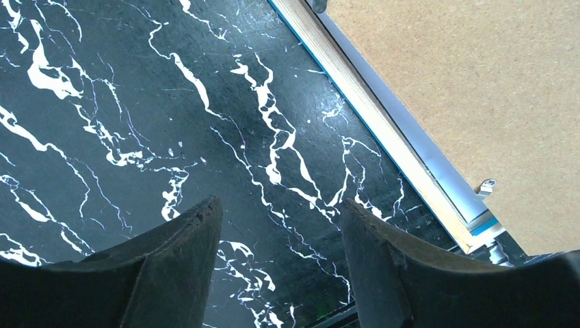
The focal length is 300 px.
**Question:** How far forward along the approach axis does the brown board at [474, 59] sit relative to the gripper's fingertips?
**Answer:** Estimated 5.6 cm.

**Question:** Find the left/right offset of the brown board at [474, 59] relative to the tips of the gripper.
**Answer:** Around 9.9 cm right.

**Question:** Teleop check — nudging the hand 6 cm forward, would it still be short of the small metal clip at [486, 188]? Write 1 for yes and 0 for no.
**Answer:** 0

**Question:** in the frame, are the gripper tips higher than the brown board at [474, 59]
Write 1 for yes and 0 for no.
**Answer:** 0.

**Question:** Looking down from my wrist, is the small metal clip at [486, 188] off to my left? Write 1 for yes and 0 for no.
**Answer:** 0

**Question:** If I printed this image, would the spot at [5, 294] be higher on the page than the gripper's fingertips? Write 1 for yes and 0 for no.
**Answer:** 0.

